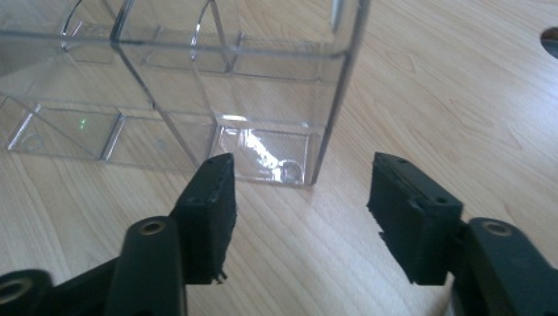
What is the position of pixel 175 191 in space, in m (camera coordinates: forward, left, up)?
(0.203, 0.073, -0.024)

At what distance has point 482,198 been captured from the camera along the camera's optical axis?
0.648ft

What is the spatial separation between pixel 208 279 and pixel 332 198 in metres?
0.136

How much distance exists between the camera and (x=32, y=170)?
212 millimetres

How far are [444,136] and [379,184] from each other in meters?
0.162

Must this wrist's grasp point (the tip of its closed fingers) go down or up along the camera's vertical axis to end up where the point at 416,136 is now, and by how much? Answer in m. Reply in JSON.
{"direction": "up", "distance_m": 0.023}

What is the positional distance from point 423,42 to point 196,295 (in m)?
0.281

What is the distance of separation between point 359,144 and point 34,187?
9.51 inches

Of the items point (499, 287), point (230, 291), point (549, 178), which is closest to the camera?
point (499, 287)

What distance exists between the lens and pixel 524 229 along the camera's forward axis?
18.7 centimetres

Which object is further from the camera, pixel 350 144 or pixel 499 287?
pixel 350 144

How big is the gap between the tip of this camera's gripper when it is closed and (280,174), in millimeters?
96

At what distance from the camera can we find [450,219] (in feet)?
0.226

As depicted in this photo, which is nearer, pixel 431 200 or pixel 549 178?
pixel 431 200

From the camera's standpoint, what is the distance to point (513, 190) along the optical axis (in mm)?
200

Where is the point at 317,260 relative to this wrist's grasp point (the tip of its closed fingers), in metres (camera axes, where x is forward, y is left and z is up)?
(0.069, -0.016, -0.058)

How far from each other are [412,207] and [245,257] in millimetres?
133

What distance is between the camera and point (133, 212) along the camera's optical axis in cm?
19.7

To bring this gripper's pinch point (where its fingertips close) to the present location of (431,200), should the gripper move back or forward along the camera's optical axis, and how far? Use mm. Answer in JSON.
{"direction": "back", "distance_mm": 42}

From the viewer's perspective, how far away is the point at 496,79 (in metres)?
0.244

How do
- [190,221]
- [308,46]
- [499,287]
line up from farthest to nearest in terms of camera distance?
1. [308,46]
2. [190,221]
3. [499,287]

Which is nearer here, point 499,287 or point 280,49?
point 499,287

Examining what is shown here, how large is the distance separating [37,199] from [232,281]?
0.153 meters

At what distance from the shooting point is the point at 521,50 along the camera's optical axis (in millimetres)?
259

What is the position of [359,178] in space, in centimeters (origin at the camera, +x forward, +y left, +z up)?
(20.6, -5.8, -1.5)

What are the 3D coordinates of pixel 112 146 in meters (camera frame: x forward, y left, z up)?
(0.220, 0.129, 0.008)

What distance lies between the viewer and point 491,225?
0.066 meters
